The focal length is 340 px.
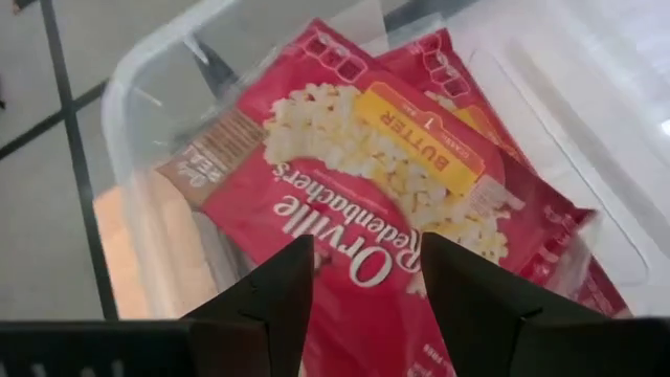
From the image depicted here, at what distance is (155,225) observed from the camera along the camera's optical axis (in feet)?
0.544

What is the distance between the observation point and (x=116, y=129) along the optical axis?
16.7cm

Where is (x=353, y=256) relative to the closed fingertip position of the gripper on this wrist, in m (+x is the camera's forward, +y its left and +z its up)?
(0.037, 0.003, -0.009)

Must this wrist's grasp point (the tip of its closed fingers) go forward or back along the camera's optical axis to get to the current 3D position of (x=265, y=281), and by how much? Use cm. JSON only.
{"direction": "back", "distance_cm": 3.8}

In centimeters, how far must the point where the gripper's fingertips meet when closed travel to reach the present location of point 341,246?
3.9

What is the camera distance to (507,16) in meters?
0.284

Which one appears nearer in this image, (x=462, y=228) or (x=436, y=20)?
(x=462, y=228)

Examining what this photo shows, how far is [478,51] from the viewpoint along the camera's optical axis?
284 mm

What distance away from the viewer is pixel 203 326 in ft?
0.127

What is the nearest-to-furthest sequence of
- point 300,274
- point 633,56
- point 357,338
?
1. point 300,274
2. point 357,338
3. point 633,56

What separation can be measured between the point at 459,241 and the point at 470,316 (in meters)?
0.076

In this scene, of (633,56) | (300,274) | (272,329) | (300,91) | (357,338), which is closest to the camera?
(272,329)

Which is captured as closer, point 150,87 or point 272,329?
point 272,329

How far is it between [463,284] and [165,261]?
0.140m

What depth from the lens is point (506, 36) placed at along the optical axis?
281 mm

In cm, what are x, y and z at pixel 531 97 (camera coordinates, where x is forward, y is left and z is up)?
(26.5, -15.2, 7.4)

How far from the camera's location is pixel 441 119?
0.516 ft

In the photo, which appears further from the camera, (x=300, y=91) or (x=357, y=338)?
(x=300, y=91)

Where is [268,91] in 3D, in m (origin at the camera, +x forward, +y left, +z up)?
(0.165, 0.034, 0.049)

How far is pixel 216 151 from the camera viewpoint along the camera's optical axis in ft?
0.525

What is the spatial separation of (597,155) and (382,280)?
20.7 cm

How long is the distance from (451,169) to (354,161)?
44 millimetres

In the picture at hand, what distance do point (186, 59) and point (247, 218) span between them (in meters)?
0.090

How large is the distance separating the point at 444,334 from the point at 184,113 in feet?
0.545

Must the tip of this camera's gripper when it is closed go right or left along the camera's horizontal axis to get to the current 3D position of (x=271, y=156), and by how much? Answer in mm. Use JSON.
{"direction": "left", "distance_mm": 41}

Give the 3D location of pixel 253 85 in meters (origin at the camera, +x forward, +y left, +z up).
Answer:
(0.169, 0.042, 0.053)

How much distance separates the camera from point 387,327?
0.142 metres
